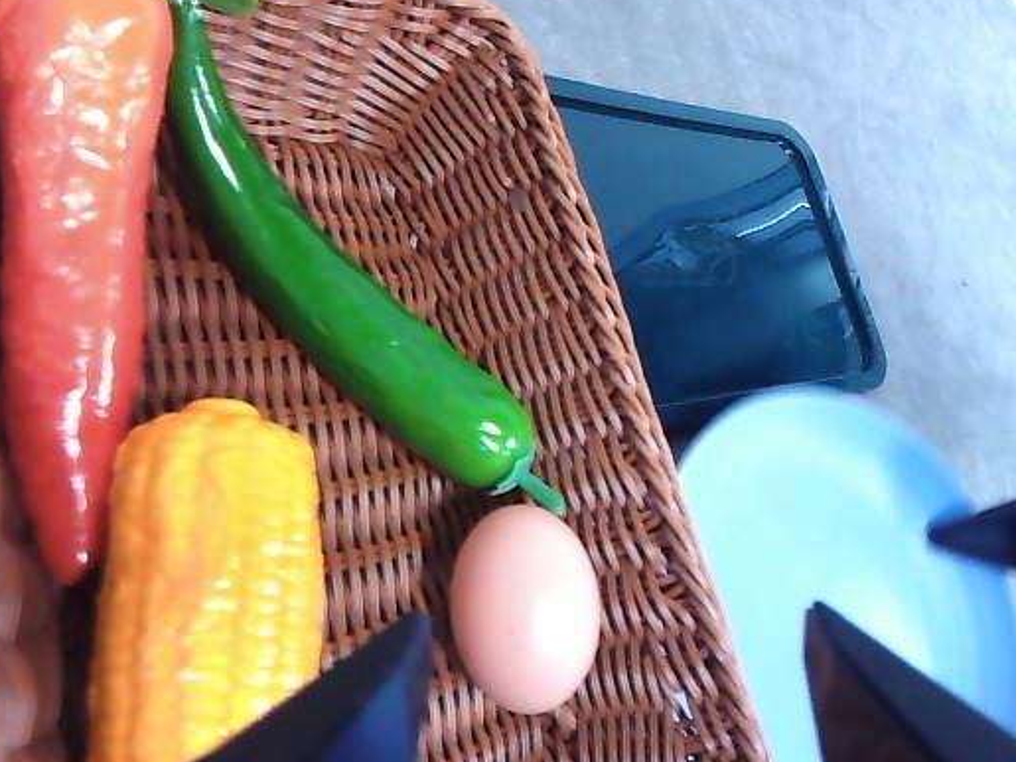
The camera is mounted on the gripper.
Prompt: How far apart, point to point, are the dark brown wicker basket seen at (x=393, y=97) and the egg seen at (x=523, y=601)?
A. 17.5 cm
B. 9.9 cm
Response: A

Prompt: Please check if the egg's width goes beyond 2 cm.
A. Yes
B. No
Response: A

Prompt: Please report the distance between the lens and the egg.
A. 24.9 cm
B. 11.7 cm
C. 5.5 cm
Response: A

